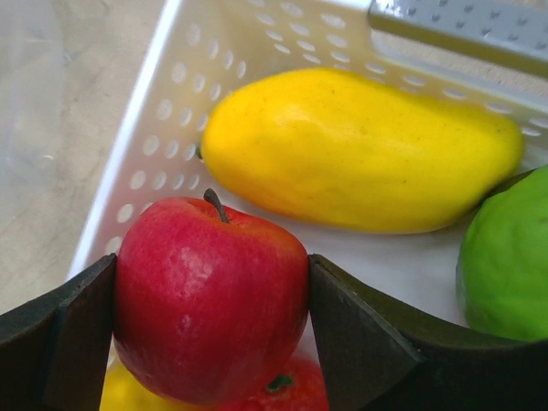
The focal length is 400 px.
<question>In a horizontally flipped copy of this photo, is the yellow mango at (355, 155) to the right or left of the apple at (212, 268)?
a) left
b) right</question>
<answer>a)</answer>
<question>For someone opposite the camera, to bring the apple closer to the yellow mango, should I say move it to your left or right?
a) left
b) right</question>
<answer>a)</answer>
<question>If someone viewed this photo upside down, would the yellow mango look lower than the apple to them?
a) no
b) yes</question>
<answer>b)</answer>
